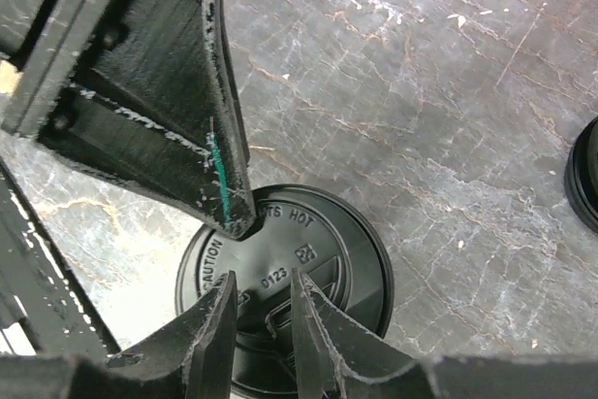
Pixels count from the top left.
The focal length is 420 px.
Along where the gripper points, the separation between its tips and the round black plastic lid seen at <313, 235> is 2 centimetres.
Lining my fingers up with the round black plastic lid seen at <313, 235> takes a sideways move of 2 centimetres right.
